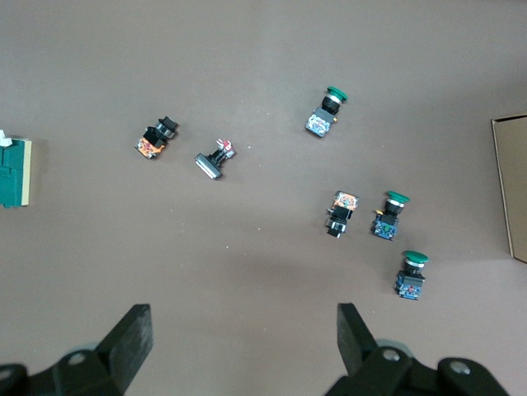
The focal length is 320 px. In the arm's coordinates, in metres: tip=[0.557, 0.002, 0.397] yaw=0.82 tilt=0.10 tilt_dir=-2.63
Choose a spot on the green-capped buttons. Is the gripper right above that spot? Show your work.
Green-capped buttons: at (395, 210)
Going straight down, the gripper lands at: (278, 213)
Offset right in the image ≈ 0.198 m
Offset up in the image ≈ 0.005 m
Image right, in the arm's axes = (cos(yaw), sin(yaw)) = (cos(0.82), sin(0.82)) = (0.682, 0.731)
Image up, in the arm's axes = (-sin(yaw), cos(yaw)) = (-0.731, 0.682)
Move = offset right × image right + offset up × image up = 0.198 × (0.682, 0.731) + 0.005 × (-0.731, 0.682) = (0.131, 0.148) m
Goal = tip + move = (0.557, 0.002) + (0.131, 0.148) = (0.688, 0.150) m
Length of the move = √(0.131² + 0.148²) = 0.198 m
Lined up (within 0.02 m)? 0.198 ≥ 0.02, so no
